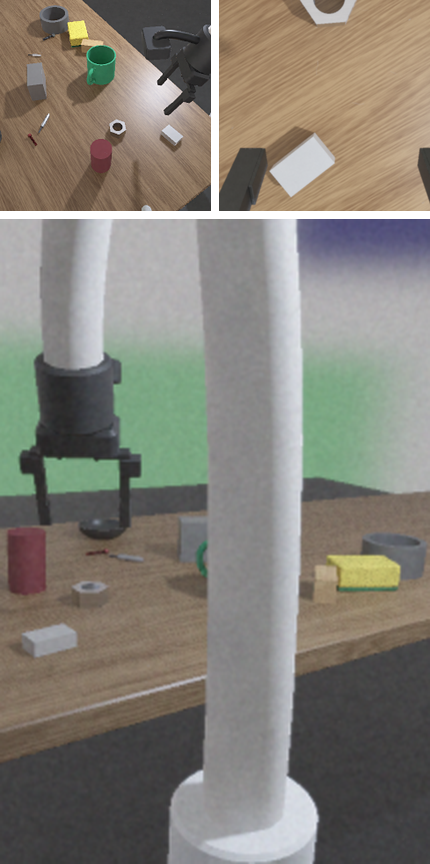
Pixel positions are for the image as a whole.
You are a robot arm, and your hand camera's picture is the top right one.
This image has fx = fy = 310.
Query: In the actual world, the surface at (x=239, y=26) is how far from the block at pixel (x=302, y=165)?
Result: 12.6 cm.
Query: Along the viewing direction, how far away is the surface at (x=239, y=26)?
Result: 25.7 cm.
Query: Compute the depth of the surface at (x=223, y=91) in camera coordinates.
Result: 26.4 cm.
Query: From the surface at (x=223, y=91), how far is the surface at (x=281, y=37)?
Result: 6.7 cm.
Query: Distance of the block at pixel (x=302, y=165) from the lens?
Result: 25.3 cm.
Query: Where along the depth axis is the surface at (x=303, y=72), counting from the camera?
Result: 25.9 cm.
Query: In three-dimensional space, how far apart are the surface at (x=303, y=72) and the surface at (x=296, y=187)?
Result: 9.4 cm.
